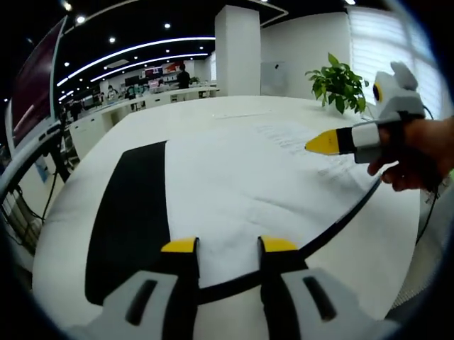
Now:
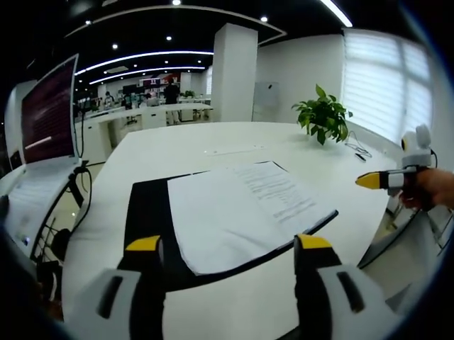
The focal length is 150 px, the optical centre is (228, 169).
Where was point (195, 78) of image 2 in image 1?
[198, 66]
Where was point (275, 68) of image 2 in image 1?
[280, 48]
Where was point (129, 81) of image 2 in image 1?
[131, 74]
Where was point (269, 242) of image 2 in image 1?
[321, 211]
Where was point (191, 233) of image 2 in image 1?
[193, 203]
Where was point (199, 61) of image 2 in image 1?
[201, 48]
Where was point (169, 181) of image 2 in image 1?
[167, 143]
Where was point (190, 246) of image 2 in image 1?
[190, 225]
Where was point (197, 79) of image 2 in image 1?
[201, 66]
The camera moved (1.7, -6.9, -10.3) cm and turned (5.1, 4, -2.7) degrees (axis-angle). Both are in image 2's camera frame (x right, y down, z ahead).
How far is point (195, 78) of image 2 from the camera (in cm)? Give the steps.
Match in image 1: (198, 66)
Lens distortion: too large to triangulate
Depth ≈ 601.0 cm
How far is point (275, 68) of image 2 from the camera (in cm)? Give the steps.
Match in image 1: (280, 48)
Lens distortion: too large to triangulate
Depth ≈ 284.4 cm
